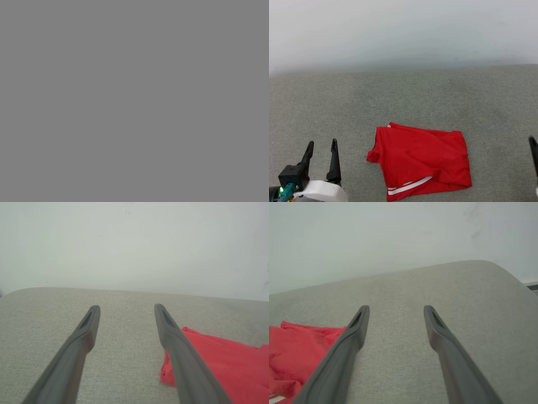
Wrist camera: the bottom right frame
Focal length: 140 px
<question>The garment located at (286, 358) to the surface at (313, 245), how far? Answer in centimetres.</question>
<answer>54.3 centimetres</answer>
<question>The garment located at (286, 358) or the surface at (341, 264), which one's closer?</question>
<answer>the garment located at (286, 358)</answer>
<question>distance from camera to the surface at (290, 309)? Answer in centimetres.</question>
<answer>39.9 centimetres</answer>
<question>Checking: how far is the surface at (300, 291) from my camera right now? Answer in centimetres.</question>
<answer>49.9 centimetres</answer>
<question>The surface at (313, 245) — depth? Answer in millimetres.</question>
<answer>587 millimetres</answer>
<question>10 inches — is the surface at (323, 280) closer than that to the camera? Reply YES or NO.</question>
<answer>NO</answer>
